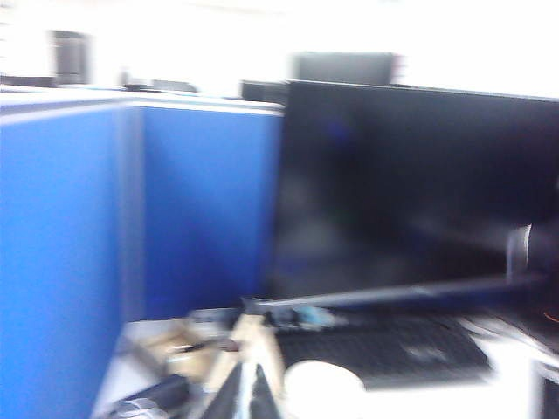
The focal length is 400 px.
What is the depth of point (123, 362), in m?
0.72
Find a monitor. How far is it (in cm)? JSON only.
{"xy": [408, 187], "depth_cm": 67.5}
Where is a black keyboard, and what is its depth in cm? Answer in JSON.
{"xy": [390, 353], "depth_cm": 71.6}
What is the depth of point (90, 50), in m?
2.43
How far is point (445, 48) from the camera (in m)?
2.42
